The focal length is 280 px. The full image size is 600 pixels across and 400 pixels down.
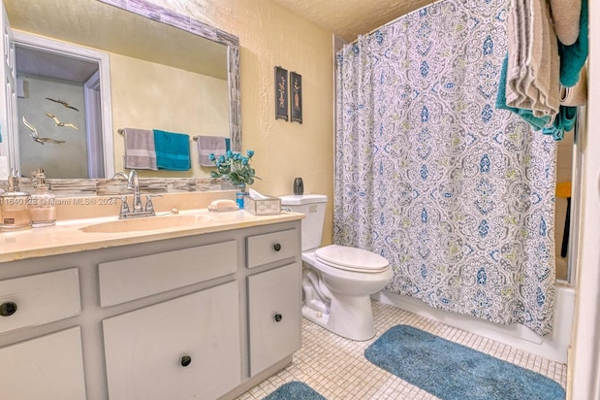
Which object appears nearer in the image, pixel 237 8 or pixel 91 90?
pixel 91 90

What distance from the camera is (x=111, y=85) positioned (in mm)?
1309

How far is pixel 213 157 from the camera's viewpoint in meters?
1.62

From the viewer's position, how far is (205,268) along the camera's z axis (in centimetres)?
105

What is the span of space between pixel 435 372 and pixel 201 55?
6.77 ft

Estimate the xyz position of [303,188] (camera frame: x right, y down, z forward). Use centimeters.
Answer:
(3, -8, 214)

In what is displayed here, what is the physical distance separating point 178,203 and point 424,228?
150 centimetres

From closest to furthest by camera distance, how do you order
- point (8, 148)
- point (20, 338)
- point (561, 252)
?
point (20, 338) < point (8, 148) < point (561, 252)

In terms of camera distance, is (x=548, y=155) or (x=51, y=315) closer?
(x=51, y=315)

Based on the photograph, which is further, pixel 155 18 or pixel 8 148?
pixel 155 18

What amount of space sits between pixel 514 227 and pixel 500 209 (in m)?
0.11

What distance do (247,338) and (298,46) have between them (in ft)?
6.31

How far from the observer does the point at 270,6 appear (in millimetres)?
1883

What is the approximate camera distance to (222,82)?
5.47 ft

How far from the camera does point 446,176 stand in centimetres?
171

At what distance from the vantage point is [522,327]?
154 cm

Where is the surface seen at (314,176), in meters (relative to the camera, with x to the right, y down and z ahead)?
(0.12, -0.19, 2.26)

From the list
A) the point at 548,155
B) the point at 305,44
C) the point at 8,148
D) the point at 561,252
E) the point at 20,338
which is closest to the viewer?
the point at 20,338

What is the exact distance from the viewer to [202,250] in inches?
40.6

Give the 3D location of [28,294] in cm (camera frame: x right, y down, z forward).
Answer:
(-69, 24, 73)

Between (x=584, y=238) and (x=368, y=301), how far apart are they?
1435 millimetres

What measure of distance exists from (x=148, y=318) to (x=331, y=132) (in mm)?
1910

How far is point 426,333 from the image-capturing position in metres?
1.71
